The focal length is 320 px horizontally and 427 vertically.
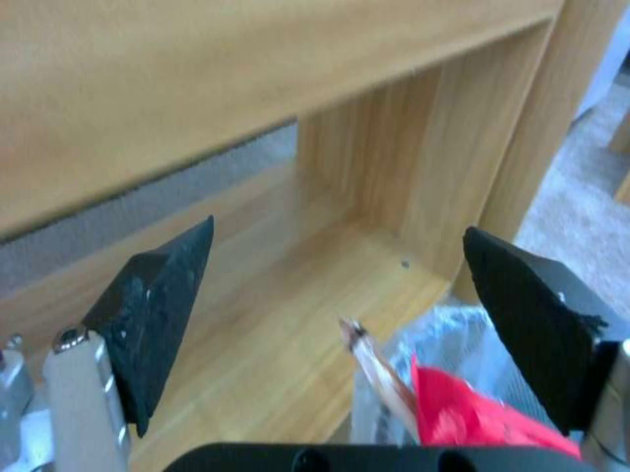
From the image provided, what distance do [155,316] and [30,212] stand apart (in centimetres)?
3.8

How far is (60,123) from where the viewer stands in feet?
0.261

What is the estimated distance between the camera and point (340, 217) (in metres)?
0.610

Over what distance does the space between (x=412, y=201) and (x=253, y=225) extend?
279mm

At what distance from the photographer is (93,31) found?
0.077 m

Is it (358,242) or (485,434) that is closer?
(485,434)

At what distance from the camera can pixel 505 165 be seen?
0.504 metres

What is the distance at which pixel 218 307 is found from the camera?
1.493 ft

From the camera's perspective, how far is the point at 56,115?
78 mm

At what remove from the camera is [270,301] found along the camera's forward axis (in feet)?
1.540

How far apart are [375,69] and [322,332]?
32.3 centimetres

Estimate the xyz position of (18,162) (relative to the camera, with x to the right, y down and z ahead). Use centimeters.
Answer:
(-7.2, -1.4, 7.7)

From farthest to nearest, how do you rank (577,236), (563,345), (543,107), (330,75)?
(577,236) → (543,107) → (330,75) → (563,345)

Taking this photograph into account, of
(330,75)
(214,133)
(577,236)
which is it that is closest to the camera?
(214,133)

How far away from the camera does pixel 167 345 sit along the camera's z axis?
0.301 feet

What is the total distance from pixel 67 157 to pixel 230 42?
5.3 cm

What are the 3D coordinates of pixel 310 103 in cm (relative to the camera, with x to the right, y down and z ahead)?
(-0.2, -4.4, 14.0)

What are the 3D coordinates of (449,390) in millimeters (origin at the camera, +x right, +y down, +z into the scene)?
(73, 61, 171)

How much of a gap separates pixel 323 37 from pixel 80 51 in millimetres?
86

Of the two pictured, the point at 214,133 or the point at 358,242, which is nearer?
the point at 214,133

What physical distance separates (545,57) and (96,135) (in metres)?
0.534

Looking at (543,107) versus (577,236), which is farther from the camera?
(577,236)

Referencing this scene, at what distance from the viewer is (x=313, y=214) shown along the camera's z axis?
0.613 metres
